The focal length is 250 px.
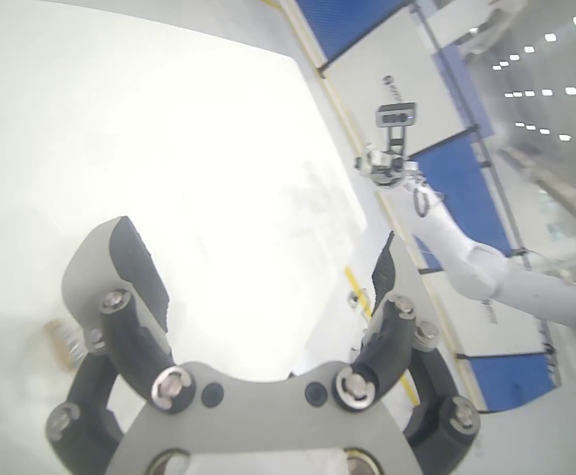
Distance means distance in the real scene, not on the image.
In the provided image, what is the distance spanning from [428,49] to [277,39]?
152.3 centimetres

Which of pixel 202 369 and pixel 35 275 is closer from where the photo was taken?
pixel 202 369

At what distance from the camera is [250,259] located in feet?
1.273

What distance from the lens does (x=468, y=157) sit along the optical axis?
8.716 feet

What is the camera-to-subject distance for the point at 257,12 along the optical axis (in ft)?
7.109

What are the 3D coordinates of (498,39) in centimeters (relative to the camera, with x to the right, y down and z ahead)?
(255.0, -237.2, 275.1)

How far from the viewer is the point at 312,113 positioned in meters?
0.741

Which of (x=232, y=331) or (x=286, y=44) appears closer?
(x=232, y=331)

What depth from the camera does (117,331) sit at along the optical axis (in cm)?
6.8

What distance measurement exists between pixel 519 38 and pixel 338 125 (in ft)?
7.879

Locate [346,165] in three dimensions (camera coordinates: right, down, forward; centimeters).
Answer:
(64.8, -79.3, 273.5)

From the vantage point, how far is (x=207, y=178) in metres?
0.360

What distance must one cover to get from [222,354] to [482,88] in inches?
164.70

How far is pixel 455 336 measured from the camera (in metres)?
3.578

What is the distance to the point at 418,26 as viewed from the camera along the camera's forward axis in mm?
2311

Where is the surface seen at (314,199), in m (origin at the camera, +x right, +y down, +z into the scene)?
(0.065, -0.092, 0.606)

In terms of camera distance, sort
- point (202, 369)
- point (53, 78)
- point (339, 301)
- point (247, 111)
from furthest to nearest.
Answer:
point (339, 301) > point (247, 111) > point (53, 78) > point (202, 369)

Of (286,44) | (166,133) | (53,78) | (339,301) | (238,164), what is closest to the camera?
(53,78)

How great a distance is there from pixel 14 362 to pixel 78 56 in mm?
324

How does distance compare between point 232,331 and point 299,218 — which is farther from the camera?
point 299,218

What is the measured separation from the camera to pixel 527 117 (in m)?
2.949

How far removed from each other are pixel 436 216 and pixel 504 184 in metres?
3.421

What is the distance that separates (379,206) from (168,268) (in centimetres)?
326.3
